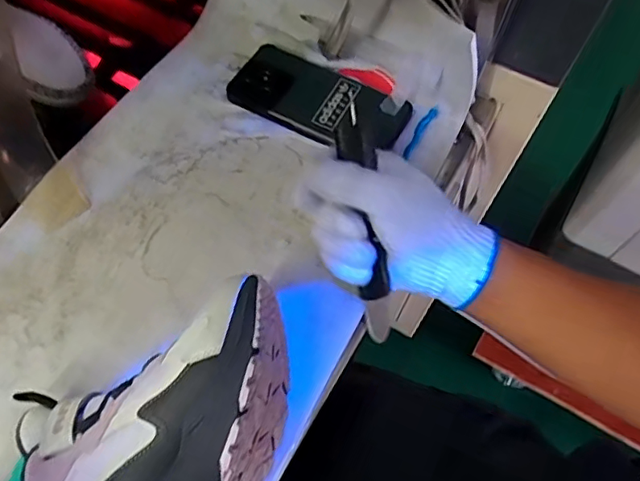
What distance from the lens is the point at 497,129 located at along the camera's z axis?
0.609m

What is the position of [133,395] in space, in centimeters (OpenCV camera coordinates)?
(-10.9, 9.1, 31.8)

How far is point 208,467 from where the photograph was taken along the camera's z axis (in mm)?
299

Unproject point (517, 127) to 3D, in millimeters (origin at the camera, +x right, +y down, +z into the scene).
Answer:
(213, -122, 594)

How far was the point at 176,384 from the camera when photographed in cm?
31.0

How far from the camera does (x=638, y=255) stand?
0.717 metres

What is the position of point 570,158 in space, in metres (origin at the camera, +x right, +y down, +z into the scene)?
(0.498, -0.163, 1.094)

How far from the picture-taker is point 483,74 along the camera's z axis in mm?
556

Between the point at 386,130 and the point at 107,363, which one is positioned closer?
the point at 107,363

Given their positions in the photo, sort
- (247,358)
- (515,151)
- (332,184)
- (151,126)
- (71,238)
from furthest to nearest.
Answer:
(515,151) > (151,126) > (71,238) > (332,184) > (247,358)

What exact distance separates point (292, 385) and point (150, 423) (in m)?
0.122

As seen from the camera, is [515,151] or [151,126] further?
[515,151]

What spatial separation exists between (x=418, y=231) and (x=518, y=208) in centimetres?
96.0

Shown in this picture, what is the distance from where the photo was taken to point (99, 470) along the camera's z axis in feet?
0.972

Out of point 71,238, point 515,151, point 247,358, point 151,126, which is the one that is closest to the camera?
point 247,358

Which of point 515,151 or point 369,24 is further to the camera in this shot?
point 515,151

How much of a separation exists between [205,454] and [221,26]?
0.436 meters

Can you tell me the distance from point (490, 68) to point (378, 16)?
12.2cm

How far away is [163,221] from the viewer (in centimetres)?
45.6

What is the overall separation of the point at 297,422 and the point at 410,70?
1.091 feet

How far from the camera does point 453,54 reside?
48.2cm

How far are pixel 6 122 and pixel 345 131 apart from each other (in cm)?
25.1

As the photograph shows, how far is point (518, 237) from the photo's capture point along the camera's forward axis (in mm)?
1319
